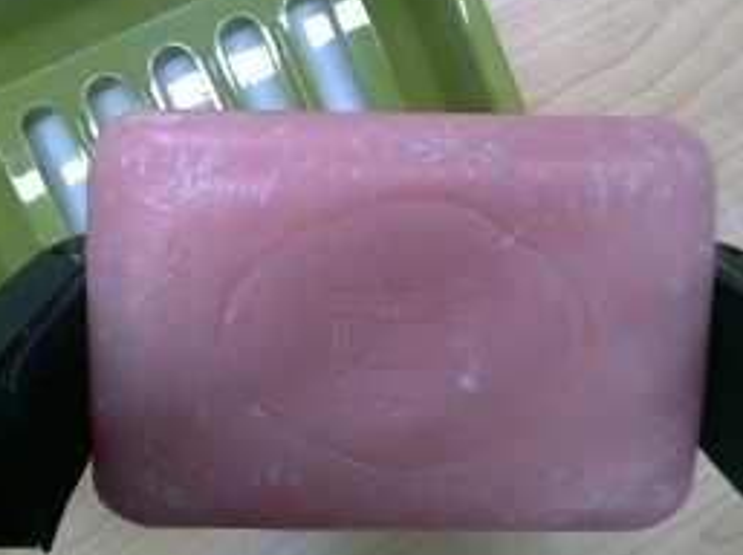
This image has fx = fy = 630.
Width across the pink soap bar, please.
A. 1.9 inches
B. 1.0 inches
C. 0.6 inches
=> A. 1.9 inches
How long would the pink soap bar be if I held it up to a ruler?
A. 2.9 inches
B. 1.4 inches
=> A. 2.9 inches
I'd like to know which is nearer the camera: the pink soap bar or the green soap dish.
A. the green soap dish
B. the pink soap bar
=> B. the pink soap bar
